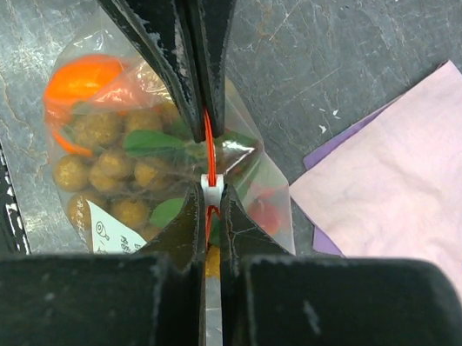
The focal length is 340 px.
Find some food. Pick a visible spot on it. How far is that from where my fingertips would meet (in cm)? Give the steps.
Where the fingertips would meet: pixel (214, 189), depth ≈ 14.9 cm
Food: pixel (71, 169), depth ≈ 21.9 cm
Ahead = object depth - fingertip depth = 21.9 - 14.9 = 7.0 cm
Right of the fingertips ≈ -9.3 cm
Down from the fingertips ≈ -0.5 cm
Distance = √(ahead² + right² + down²) = √(7.0² + (-9.3)² + (-0.5)²) = 11.7 cm
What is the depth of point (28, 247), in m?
0.356
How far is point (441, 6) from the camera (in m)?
0.420
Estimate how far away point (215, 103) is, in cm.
12.8
